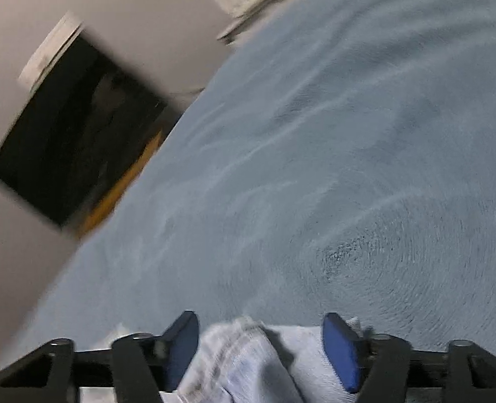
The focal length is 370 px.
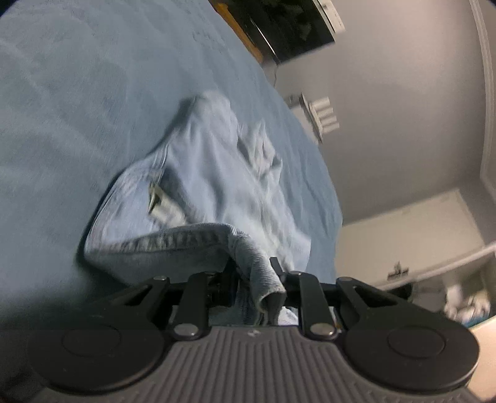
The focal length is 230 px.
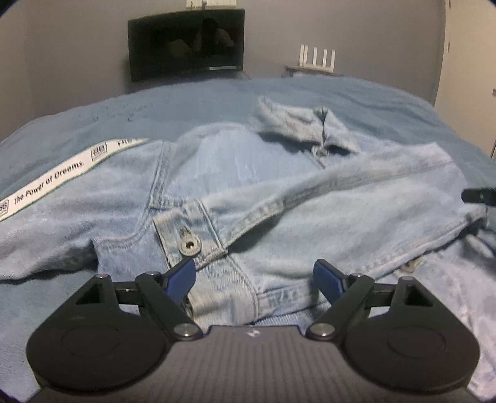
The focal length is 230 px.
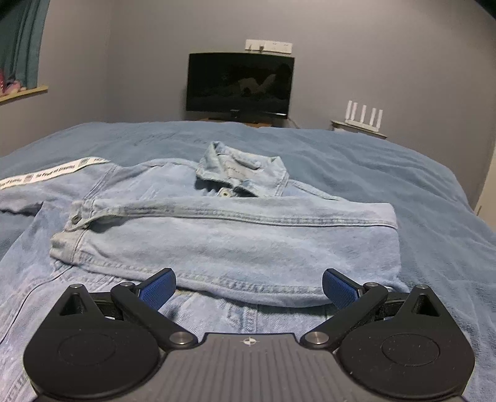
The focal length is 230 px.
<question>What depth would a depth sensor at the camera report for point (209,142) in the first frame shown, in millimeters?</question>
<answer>Approx. 555 mm</answer>
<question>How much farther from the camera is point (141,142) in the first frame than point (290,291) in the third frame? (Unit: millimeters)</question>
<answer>1358 mm</answer>
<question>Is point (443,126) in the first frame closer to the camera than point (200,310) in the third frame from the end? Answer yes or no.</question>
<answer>No</answer>
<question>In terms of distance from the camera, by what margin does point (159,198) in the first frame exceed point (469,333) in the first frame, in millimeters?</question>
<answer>Approx. 426 mm</answer>
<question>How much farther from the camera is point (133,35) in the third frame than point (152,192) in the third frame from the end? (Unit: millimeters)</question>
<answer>784 mm</answer>
